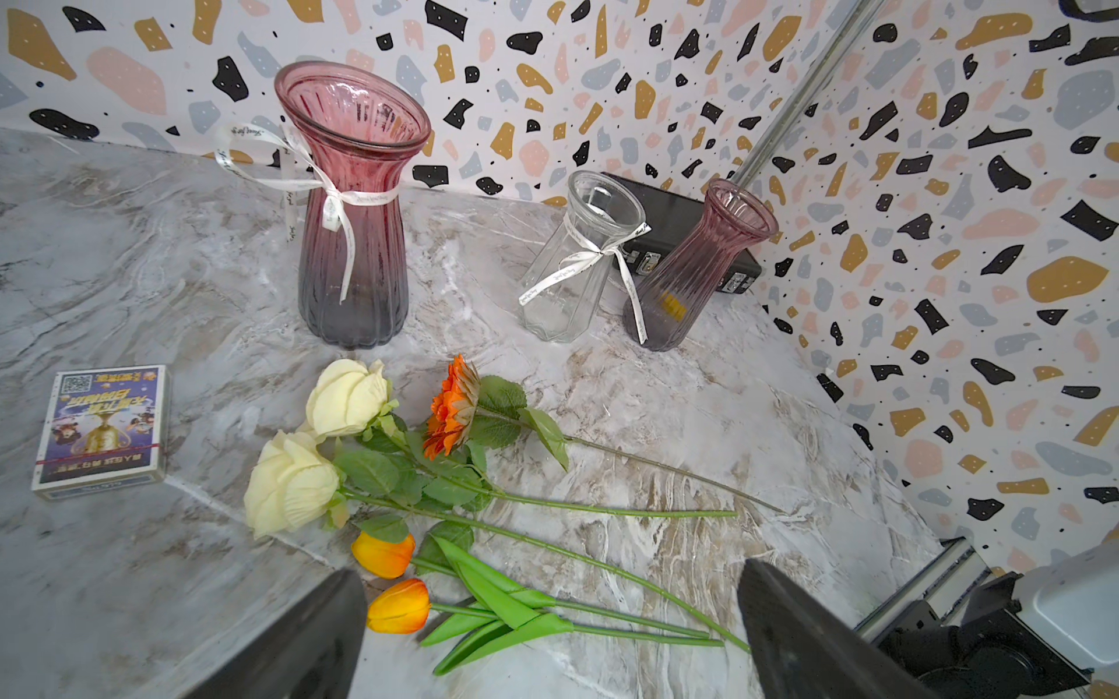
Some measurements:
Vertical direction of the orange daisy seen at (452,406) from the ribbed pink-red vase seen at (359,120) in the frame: down
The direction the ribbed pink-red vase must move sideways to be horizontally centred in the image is right.
